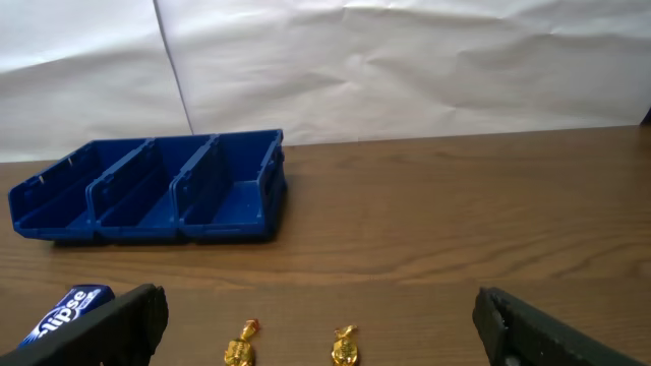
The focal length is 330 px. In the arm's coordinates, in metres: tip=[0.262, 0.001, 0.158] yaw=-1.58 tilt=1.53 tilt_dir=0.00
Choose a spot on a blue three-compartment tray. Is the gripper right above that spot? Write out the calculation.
Blue three-compartment tray: pixel (153, 188)
Where the gripper would land: below the image
Error right in the image ≈ -0.265 m
Error up in the image ≈ 0.328 m
Image right, in the arm's axes = (cos(yaw), sin(yaw)) = (cos(-1.58), sin(-1.58)) = (-0.009, -1.000)
Image up, in the arm's axes = (-sin(yaw), cos(yaw)) = (1.000, -0.009)
Move = error right × image right + error up × image up = -0.265 × (-0.009, -1.000) + 0.328 × (1.000, -0.009) = (0.330, 0.262) m
Target = tip + move = (0.262, 0.001) + (0.330, 0.262) = (0.592, 0.263) m
Length of the move = √(0.330² + 0.262²) = 0.421 m
Lined up (within 0.02 m)? 0.421 ≥ 0.02, so no
